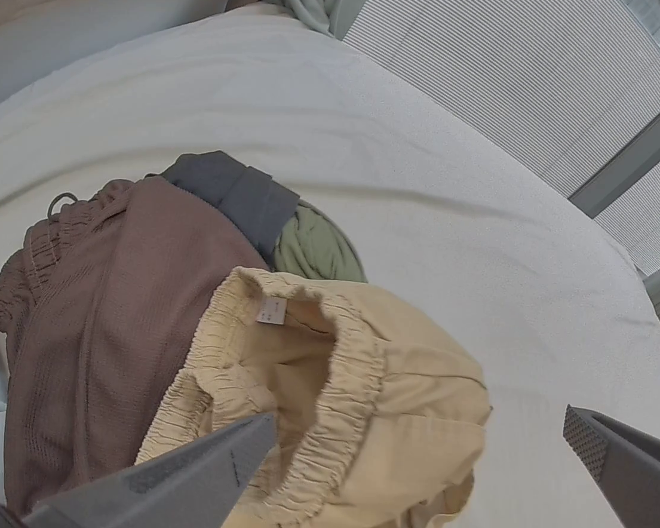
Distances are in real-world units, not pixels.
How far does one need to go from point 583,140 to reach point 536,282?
0.992 metres

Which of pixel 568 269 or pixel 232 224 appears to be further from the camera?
pixel 568 269

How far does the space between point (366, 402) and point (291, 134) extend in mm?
444

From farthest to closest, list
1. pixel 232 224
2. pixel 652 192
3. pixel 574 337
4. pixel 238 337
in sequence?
pixel 652 192 > pixel 574 337 > pixel 232 224 > pixel 238 337

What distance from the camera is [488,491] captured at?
0.263 metres

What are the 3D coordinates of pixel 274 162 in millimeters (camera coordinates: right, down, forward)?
(-80, -138, 424)

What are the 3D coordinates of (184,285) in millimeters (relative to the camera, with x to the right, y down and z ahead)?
(-108, 15, 228)

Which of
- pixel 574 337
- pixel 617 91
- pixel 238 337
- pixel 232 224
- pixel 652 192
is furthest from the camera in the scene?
pixel 652 192

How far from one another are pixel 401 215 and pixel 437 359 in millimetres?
344

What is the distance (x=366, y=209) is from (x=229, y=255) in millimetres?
243

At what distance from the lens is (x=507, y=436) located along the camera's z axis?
30.9 cm

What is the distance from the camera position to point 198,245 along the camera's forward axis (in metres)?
0.251

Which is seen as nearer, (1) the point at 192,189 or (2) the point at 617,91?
(1) the point at 192,189

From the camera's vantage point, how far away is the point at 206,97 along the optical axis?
45.4 cm

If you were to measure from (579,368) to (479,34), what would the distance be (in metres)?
1.105

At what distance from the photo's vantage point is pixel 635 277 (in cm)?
93.7

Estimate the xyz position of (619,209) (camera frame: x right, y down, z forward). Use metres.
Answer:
(1.333, -0.266, 1.026)

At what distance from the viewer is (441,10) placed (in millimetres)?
827

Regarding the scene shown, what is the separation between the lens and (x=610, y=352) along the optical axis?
0.504 metres

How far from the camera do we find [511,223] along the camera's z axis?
2.081ft

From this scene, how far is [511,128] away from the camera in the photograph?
1063mm

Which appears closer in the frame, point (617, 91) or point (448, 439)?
point (448, 439)

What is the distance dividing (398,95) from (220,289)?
2.660ft
